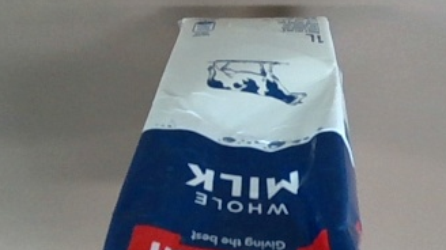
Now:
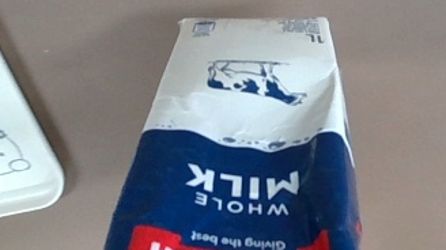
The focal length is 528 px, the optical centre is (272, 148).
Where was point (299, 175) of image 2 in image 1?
moved
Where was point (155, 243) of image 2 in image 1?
moved
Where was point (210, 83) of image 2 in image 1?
moved
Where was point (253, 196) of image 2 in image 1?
moved
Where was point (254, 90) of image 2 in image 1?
moved
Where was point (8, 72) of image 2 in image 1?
out of view
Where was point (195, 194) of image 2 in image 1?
moved
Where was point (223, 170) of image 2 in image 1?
moved
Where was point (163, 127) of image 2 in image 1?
moved
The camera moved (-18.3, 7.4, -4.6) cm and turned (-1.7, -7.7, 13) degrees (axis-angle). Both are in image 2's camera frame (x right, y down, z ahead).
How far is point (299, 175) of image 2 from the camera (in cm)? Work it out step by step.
In image 1: it moved, so can't triangulate
Depth ≈ 16.6 cm
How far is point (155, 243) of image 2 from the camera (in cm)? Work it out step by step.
In image 1: it moved, so can't triangulate
Depth ≈ 13.9 cm
